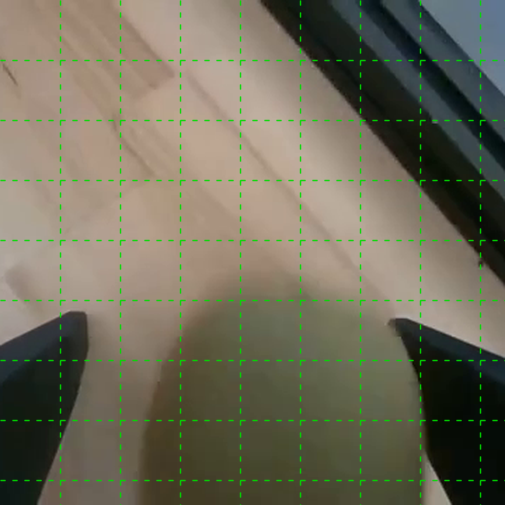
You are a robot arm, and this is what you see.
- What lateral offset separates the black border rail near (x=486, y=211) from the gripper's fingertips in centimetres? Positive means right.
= +6.6
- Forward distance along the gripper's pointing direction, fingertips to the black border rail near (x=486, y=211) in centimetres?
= 2.2
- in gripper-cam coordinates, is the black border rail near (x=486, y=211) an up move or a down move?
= up
